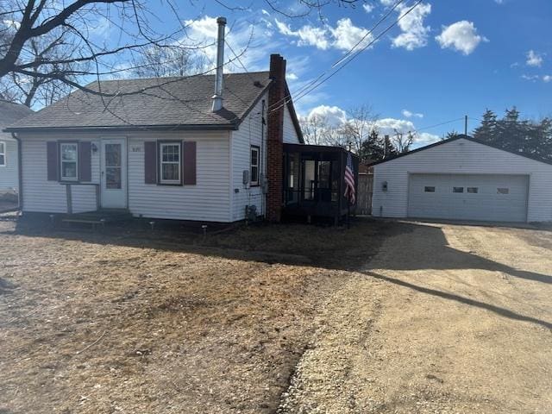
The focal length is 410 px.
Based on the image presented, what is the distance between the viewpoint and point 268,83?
47.3 ft

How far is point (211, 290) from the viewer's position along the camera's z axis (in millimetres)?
6031

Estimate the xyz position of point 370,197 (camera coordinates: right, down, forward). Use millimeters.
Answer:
(4743, -455, 20625)

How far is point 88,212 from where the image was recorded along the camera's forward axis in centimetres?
1287

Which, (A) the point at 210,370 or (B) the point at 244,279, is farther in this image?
(B) the point at 244,279

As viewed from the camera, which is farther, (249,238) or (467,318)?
(249,238)

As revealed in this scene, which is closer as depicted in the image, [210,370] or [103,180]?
[210,370]

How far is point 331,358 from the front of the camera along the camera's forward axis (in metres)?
3.83

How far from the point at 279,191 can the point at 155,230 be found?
4855 millimetres

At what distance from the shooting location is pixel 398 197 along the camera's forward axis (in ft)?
65.6

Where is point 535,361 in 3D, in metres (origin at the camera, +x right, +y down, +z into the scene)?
(2.43, 1.45, 3.85)

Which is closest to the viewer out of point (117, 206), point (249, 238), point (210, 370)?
point (210, 370)

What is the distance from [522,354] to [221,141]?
370 inches

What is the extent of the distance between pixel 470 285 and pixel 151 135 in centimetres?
964

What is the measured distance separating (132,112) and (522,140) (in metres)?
46.4

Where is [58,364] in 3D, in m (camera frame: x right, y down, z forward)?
(-1.87, 1.35, 3.52)

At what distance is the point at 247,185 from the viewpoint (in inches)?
520

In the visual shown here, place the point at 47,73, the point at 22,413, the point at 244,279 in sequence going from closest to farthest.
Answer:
the point at 22,413
the point at 47,73
the point at 244,279

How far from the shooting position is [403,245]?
10734mm

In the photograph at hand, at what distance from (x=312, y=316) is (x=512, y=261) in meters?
6.07

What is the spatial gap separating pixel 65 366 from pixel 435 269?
654cm

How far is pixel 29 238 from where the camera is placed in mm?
10289

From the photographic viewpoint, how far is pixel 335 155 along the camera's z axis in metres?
16.6
